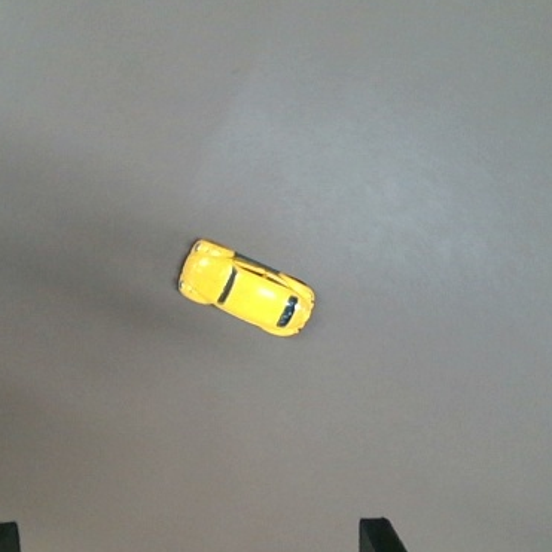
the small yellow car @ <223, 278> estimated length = 10 centimeters.
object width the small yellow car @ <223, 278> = 4 centimeters.
